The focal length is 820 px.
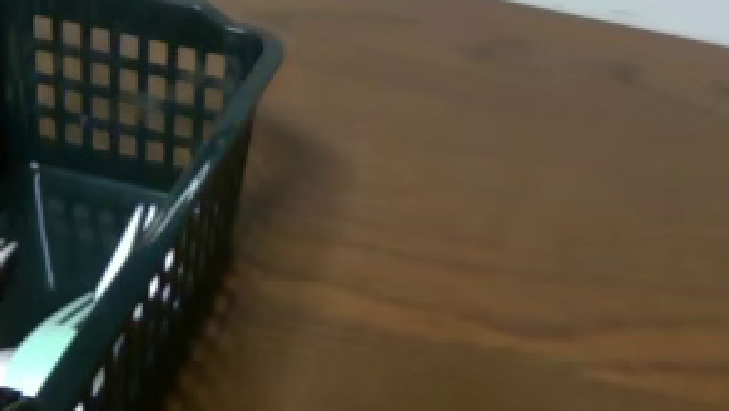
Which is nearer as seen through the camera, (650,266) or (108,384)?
(108,384)

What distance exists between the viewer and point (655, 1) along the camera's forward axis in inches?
22.38

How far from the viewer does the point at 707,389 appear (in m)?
0.31

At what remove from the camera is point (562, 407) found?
0.982 ft

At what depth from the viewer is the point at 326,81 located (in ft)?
1.52

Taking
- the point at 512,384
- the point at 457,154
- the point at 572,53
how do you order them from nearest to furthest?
the point at 512,384, the point at 457,154, the point at 572,53

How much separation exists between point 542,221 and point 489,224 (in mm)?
27

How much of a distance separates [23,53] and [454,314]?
202 millimetres

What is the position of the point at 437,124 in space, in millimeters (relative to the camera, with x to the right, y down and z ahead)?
(41, -45, 442)

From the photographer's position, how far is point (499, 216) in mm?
384

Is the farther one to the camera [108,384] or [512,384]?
[512,384]

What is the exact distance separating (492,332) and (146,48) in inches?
6.97

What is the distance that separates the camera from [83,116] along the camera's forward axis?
1.137ft

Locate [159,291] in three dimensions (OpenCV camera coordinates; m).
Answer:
(-0.062, 0.026, 0.252)

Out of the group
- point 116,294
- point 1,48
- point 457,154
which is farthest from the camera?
point 457,154

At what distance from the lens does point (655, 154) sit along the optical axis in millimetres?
448

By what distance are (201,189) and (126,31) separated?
0.362ft

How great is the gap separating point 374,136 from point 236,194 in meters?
0.12

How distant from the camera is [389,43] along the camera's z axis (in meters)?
0.51

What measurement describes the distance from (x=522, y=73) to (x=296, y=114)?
0.503ft

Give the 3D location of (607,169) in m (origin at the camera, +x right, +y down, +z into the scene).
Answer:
(0.131, -0.020, 0.429)

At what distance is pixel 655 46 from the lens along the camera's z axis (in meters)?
0.56

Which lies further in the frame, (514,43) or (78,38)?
(514,43)
